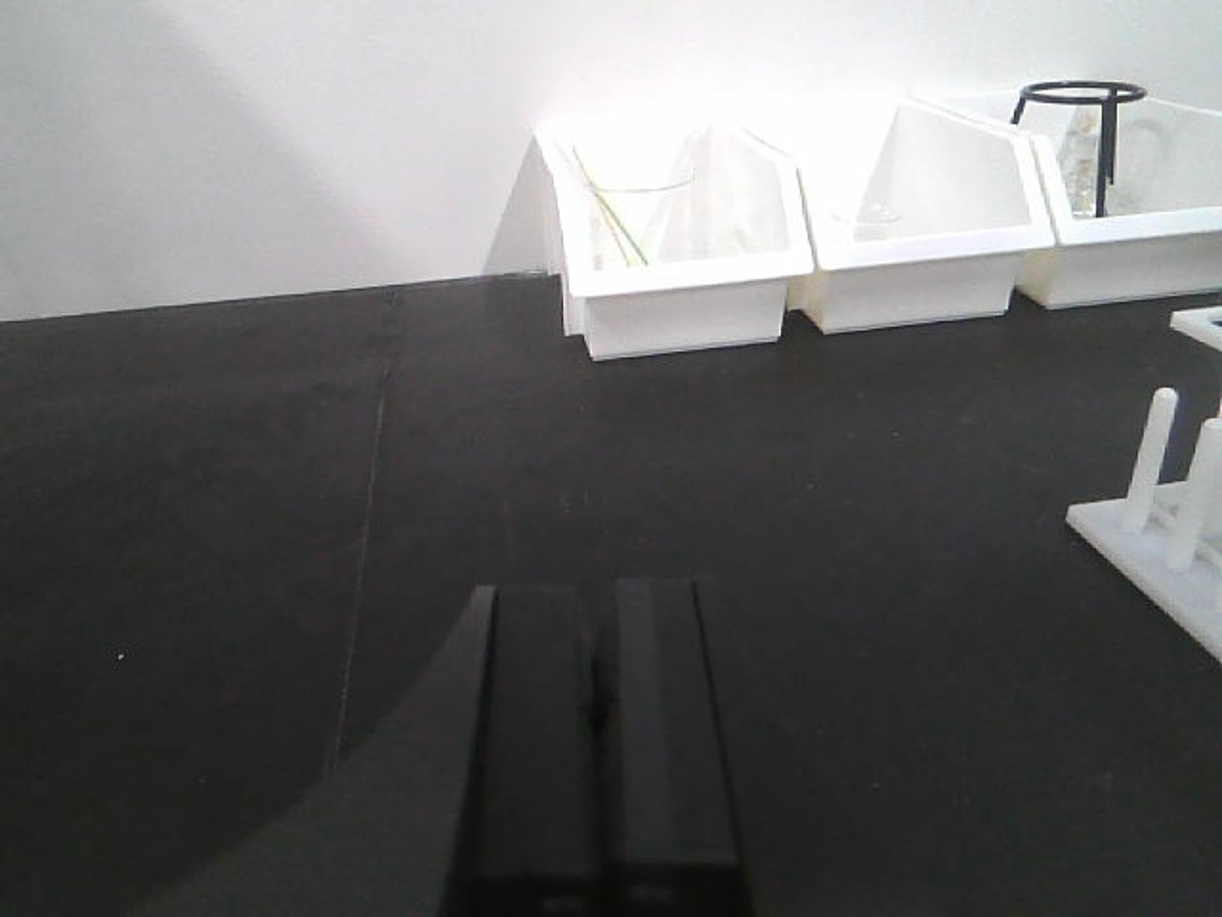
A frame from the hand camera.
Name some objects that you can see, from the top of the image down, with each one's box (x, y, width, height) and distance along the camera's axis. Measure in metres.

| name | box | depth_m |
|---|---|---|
| black ring stand | [1010, 80, 138, 138] | 0.648 |
| white plastic bin | [936, 88, 286, 220] | 0.616 |
| white plastic bin | [752, 97, 300, 235] | 0.748 |
| white plastic bin | [537, 118, 274, 241] | 0.785 |

